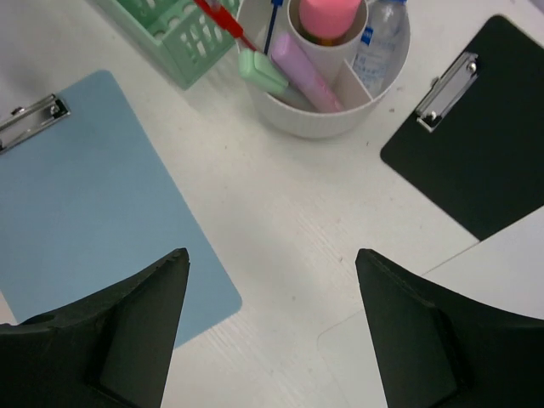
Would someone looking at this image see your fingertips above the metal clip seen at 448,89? No.
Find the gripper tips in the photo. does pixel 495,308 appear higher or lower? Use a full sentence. In the photo, pixel 495,308 appears lower than the gripper tips.
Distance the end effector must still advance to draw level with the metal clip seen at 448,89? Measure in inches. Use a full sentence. Looking down the gripper's axis, the fingertips are behind the metal clip seen at 448,89 by 10.1 inches.
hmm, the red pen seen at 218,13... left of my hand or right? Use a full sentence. To grasp the red pen seen at 218,13, the jaws have to slide left.
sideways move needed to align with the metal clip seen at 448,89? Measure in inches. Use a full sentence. Relative to the jaws, the side-to-side position of the metal clip seen at 448,89 is 7.7 inches right.
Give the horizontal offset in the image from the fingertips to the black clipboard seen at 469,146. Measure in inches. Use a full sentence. With respect to the gripper tips, the lateral displacement of the black clipboard seen at 469,146 is 8.5 inches right.
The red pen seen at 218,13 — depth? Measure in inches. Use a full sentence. In this image, the depth of the red pen seen at 218,13 is roughly 9.6 inches.
